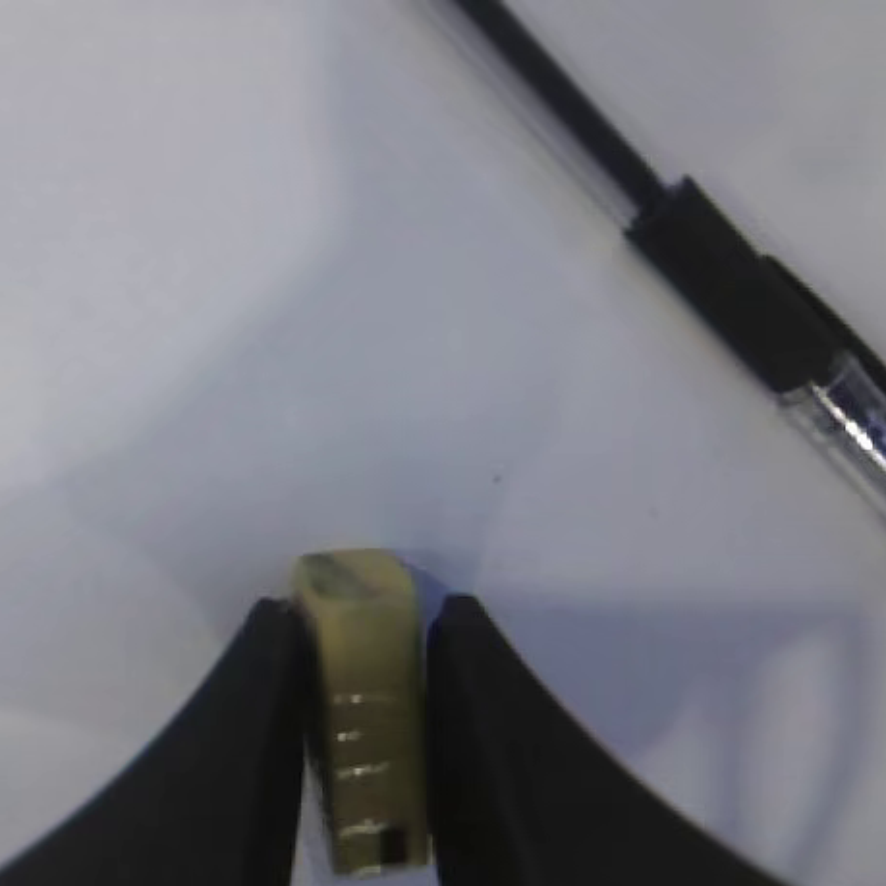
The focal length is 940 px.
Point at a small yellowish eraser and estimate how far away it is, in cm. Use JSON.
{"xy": [361, 734], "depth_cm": 10.4}
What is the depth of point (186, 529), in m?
0.121
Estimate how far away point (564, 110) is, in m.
0.120
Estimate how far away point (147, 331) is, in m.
0.117
